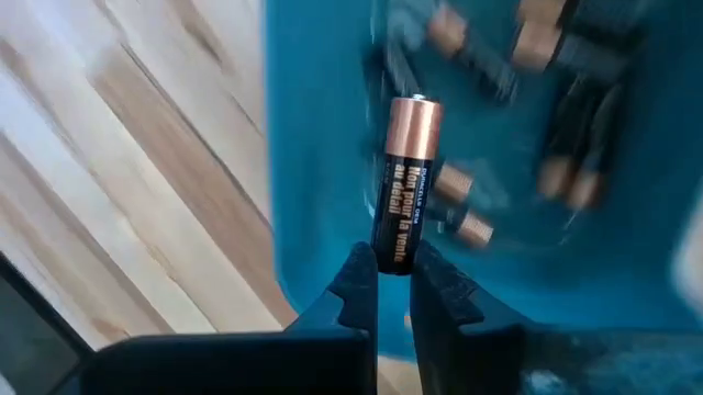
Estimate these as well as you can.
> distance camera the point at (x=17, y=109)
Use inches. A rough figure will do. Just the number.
9
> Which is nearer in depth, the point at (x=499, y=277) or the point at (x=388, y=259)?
point at (x=388, y=259)
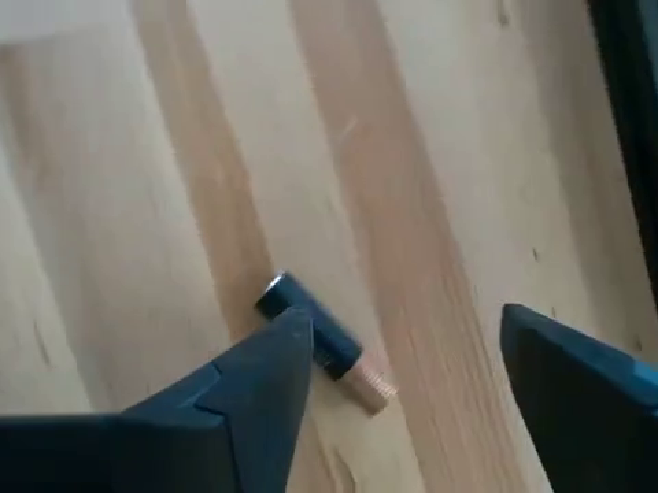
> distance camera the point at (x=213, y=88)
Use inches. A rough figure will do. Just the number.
5
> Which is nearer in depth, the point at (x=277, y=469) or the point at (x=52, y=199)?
point at (x=277, y=469)
